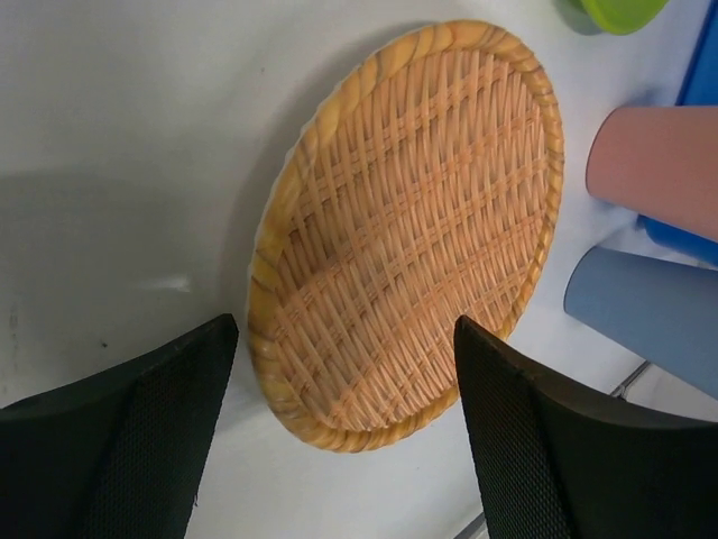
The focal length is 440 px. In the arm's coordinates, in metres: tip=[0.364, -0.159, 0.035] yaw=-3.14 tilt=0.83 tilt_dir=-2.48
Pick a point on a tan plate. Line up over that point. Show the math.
Tan plate: pixel (410, 219)
Where the gripper would land: (323, 311)
Gap right in the image ≈ 0.045 m
Gap up in the image ≈ 0.025 m
Image right, in the arm's axes = (cos(yaw), sin(yaw)) = (cos(-3.14), sin(-3.14)) = (-1.000, -0.002)
Image up, in the arm's axes = (-sin(yaw), cos(yaw)) = (0.002, -1.000)
Move = gap right × image right + gap up × image up = 0.045 × (-1.000, -0.002) + 0.025 × (0.002, -1.000) = (-0.045, -0.025) m
New position = tip + move = (0.364, -0.159) + (-0.045, -0.025) = (0.319, -0.184) m
Length of the move = √((-0.045)² + (-0.025)²) = 0.051 m
Lined up before moving (within 0.02 m)? 0.051 ≥ 0.02, so no
